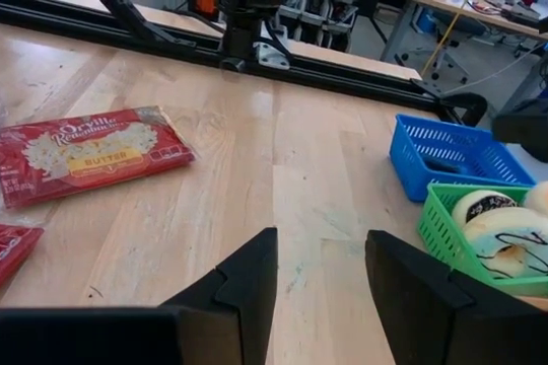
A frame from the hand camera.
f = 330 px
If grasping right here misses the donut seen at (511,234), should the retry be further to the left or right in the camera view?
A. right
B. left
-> A. right
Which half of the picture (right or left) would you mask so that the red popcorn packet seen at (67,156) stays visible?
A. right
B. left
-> A. right
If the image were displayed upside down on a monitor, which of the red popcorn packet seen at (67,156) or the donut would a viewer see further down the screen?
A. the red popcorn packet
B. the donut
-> A. the red popcorn packet
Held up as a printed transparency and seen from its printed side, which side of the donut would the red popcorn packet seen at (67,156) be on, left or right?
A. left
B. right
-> A. left
